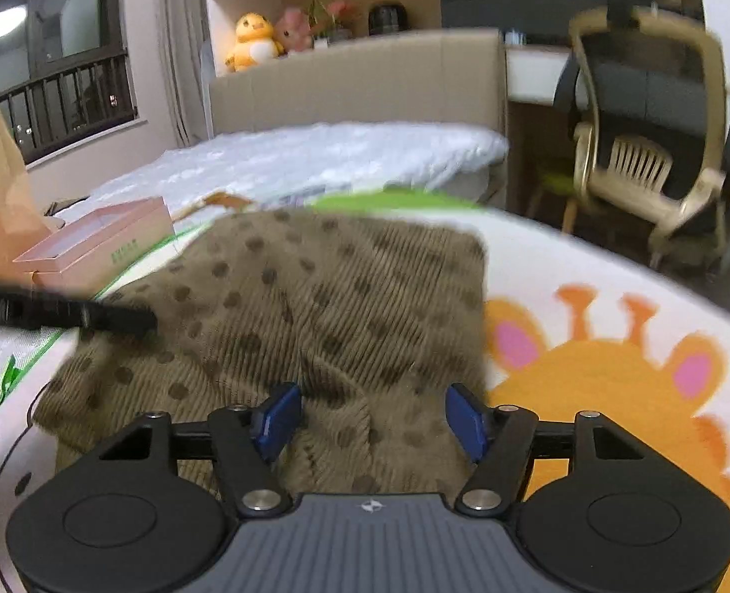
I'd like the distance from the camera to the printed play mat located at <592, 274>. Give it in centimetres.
25.2cm
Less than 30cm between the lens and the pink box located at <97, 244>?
no
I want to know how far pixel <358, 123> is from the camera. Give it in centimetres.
127.9cm
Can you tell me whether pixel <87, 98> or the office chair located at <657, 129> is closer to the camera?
the office chair located at <657, 129>
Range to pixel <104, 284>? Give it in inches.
15.0in
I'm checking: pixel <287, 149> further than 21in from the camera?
yes
